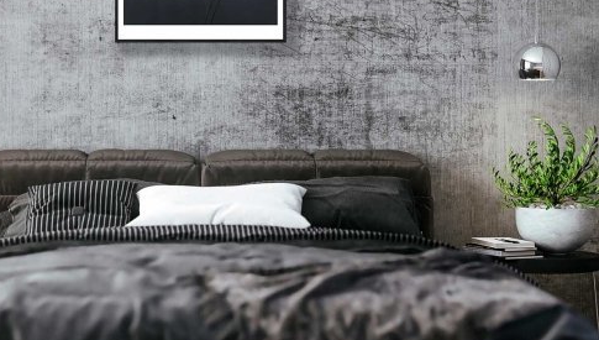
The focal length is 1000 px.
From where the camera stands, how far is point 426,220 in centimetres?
441

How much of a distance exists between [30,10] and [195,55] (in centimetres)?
77

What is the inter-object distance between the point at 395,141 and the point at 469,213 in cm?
47

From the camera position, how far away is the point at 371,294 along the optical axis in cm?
253

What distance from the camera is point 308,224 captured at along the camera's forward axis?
375 cm

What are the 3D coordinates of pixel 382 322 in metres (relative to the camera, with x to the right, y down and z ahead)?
(0.19, 0.36, 2.44)

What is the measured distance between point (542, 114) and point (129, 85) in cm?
188

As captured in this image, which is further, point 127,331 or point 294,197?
point 294,197

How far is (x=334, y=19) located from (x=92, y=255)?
6.84 ft

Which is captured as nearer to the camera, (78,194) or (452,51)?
(78,194)

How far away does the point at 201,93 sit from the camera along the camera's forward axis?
4.51 metres

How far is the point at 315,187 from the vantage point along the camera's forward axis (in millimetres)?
4067

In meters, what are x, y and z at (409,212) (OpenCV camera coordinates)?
(0.43, 0.17, 4.11)

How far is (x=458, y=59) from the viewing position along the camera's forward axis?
4645 mm

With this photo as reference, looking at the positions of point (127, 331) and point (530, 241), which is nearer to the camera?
point (127, 331)

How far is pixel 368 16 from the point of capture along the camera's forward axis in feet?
15.1

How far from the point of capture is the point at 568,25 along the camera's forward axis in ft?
15.5

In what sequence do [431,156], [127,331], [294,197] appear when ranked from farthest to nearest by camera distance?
[431,156] > [294,197] > [127,331]

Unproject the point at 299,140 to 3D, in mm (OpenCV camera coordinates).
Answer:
(-5, -134, 4550)

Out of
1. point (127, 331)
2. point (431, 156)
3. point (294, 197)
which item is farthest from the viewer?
point (431, 156)

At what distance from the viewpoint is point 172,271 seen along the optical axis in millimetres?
2671

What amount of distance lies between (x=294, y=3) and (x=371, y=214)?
115cm

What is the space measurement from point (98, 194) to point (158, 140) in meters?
0.61
